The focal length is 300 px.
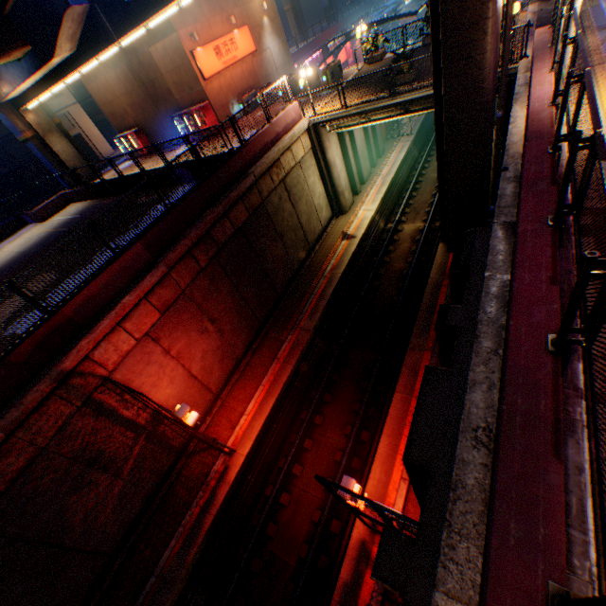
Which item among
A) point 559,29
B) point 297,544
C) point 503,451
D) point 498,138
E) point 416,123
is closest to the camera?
point 503,451

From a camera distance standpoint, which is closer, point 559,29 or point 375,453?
point 559,29

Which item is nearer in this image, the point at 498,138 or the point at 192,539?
the point at 192,539

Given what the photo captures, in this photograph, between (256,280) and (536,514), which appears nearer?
(536,514)

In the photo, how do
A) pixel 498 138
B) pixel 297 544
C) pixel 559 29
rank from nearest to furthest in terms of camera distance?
pixel 559 29, pixel 297 544, pixel 498 138

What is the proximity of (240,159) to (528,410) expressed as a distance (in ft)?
45.0

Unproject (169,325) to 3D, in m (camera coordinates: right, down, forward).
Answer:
(-4.89, 0.81, 11.06)

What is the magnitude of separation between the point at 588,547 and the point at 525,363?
1.80m

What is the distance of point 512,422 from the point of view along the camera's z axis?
9.88 ft

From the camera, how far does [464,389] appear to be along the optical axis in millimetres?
4488

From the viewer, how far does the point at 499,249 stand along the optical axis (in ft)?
18.4

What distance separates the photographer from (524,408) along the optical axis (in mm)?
3061

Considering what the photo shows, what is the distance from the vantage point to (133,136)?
26.3 m

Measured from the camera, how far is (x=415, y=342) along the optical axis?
12125 mm

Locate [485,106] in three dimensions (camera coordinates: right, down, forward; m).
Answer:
(6.12, -6.60, 10.17)

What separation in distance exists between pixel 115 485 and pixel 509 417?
39.0 ft

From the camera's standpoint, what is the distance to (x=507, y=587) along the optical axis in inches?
90.5

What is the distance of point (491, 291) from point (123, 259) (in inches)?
397

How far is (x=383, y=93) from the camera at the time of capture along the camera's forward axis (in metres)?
15.2

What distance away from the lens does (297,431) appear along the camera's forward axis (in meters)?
12.6

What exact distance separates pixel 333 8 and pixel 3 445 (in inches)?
3089

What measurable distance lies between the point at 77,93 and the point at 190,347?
4531cm

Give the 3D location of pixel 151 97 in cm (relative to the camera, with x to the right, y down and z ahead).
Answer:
(-1150, -1559, 2294)
